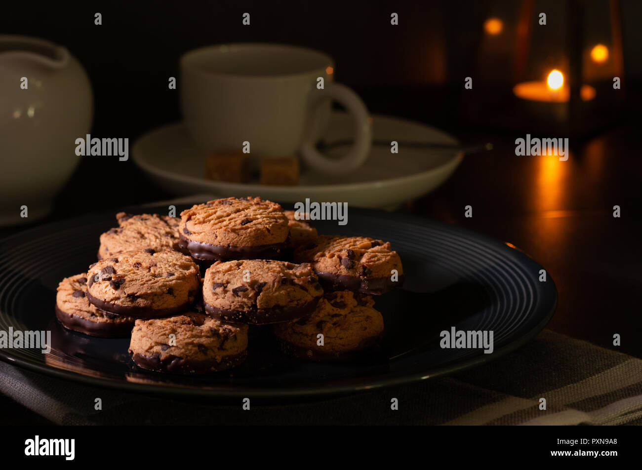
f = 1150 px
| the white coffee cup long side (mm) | 97 |
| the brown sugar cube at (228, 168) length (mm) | 21 |
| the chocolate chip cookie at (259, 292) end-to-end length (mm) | 41 |
